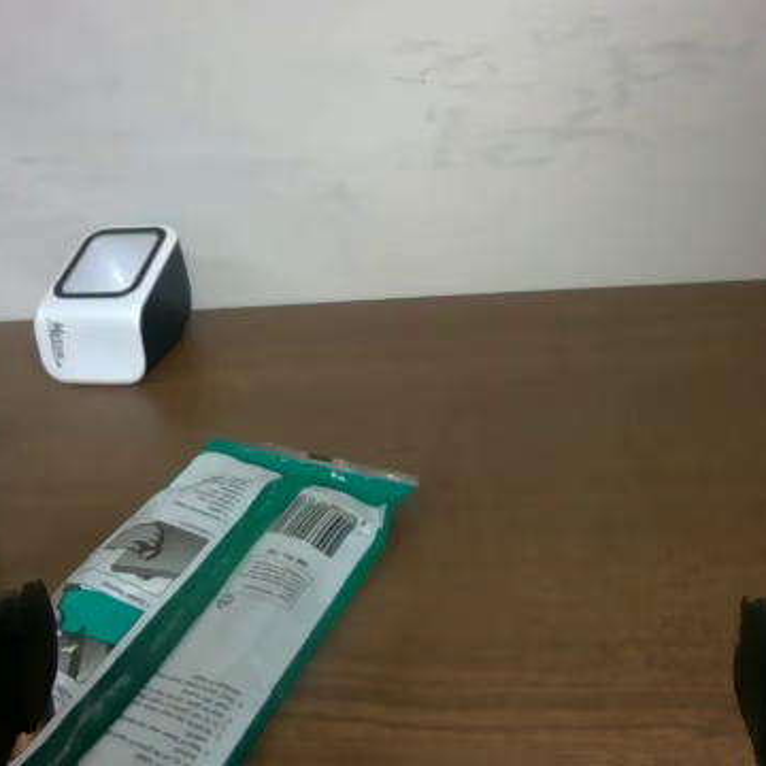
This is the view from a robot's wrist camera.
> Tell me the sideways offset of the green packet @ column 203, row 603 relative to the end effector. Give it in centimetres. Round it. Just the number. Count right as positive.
-8
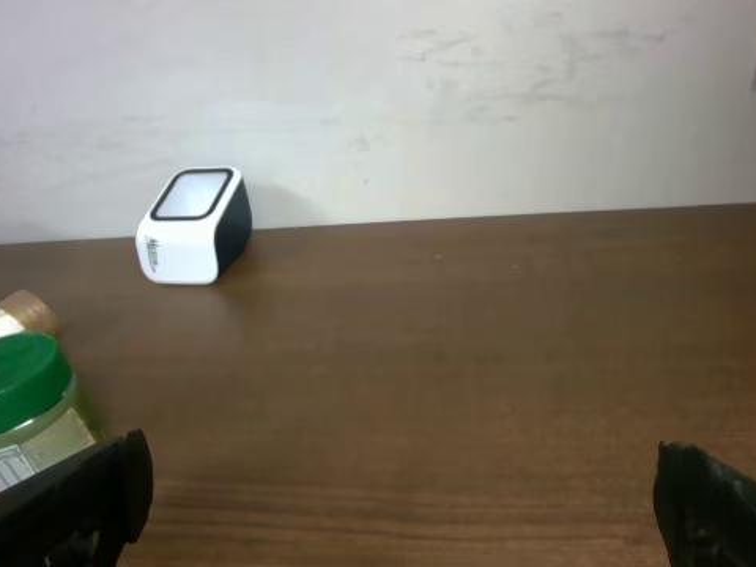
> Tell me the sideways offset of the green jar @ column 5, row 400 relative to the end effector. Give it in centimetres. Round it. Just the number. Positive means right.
-20
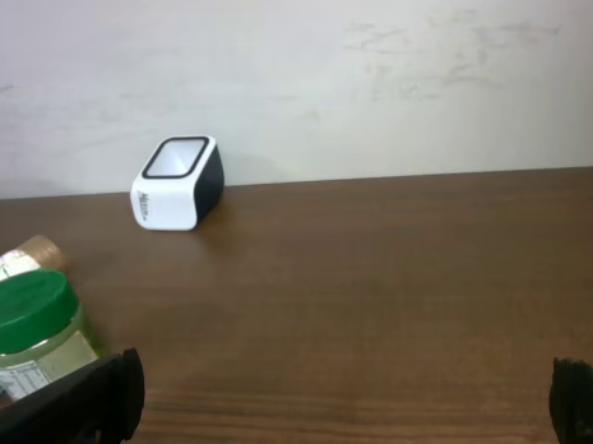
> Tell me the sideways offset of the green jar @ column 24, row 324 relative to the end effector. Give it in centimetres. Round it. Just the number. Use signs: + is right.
-20
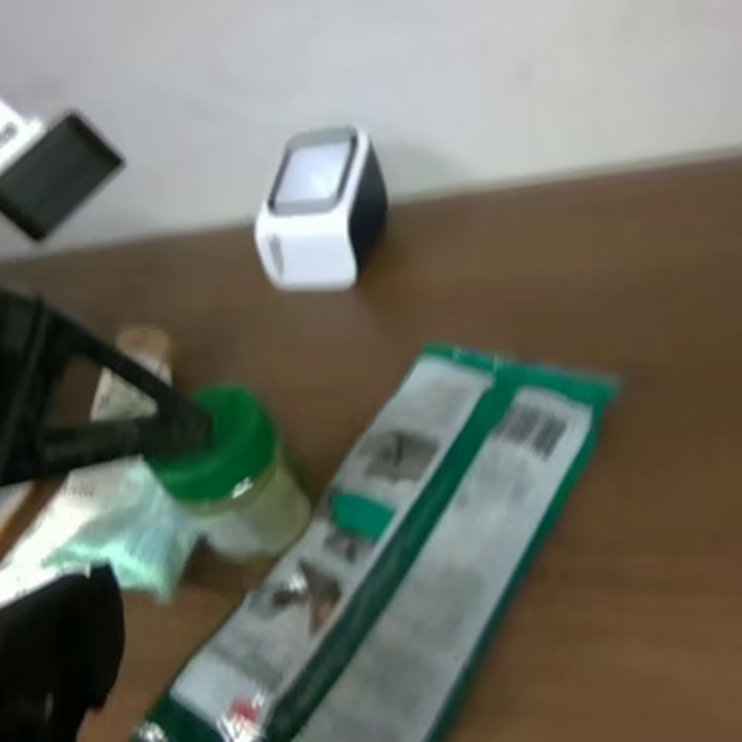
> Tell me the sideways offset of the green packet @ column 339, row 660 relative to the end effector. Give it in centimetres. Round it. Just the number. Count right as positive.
-5
